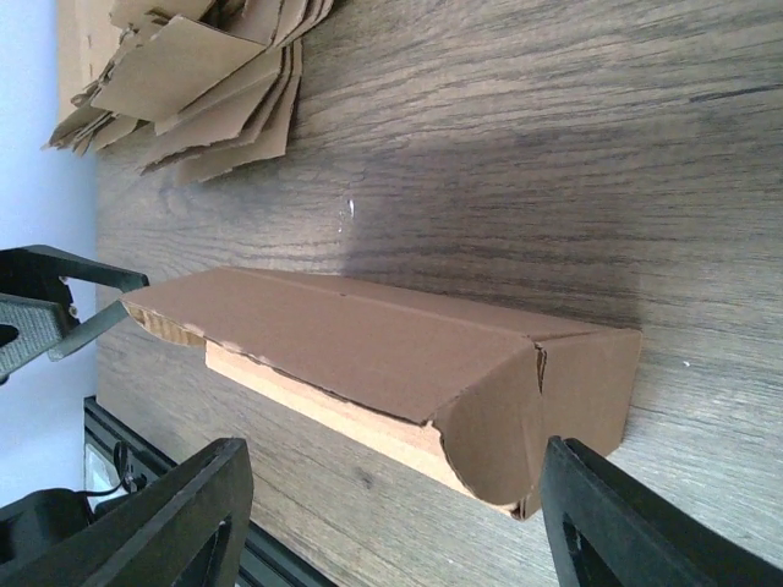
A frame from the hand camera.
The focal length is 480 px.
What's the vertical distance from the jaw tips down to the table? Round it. approximately 14 cm
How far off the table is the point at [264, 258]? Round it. approximately 0 cm
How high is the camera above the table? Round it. approximately 21 cm
